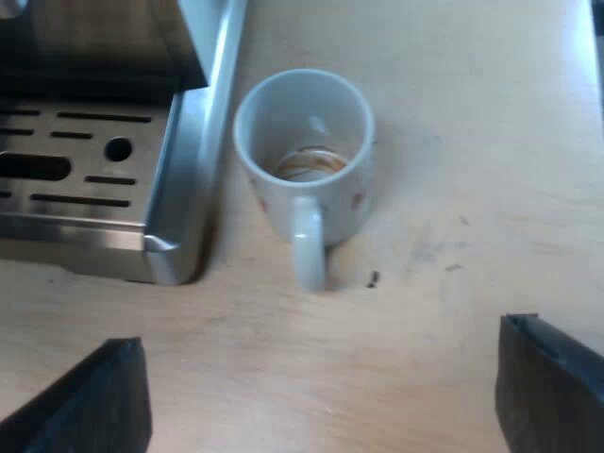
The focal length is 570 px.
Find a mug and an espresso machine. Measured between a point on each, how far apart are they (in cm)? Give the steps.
Mug: pixel (303, 129), depth: about 39.5 cm
Espresso machine: pixel (116, 87), depth: about 40.4 cm
Offset in the image plane: about 13.3 cm
Depth offset = 40.4 - 39.5 = 0.9 cm
Total distance = sqrt(offset in the image plane^2 + depth offset^2) = sqrt(13.3^2 + 0.9^2) = 13.3 cm
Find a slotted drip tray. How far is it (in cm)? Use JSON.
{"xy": [80, 160], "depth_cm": 38.1}
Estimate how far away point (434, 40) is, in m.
0.475
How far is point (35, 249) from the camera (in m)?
0.388
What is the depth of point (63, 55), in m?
0.395
